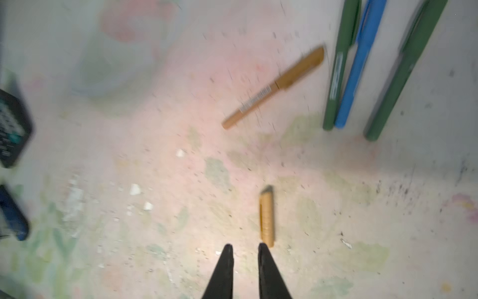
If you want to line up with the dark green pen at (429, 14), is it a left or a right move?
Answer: right
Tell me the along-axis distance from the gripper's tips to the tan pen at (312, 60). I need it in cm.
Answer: 14.4 cm
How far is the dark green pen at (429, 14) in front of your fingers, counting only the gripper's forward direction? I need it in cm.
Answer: 12.9 cm
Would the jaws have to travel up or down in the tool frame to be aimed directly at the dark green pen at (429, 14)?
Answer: up
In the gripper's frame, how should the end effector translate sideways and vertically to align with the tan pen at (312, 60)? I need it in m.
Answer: right 0.078 m / up 0.092 m
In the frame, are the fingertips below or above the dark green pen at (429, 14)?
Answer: below
